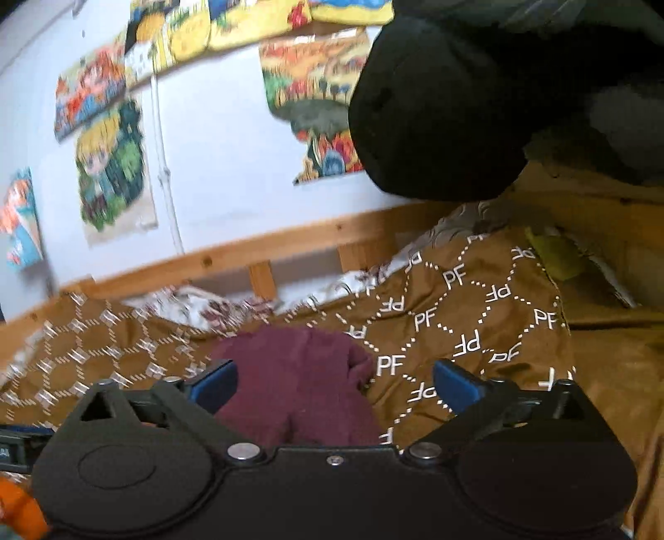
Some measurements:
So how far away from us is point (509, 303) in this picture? Approx. 31.4 cm.
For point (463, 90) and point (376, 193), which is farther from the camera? Point (376, 193).
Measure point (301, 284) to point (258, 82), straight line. Approx. 48.3 cm.
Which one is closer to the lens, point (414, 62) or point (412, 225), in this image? Point (414, 62).
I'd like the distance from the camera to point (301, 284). Approx. 66.5 cm.
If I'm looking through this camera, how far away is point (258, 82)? Approx. 58.7 cm.
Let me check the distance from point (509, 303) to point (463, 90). Approx. 24.9 cm.
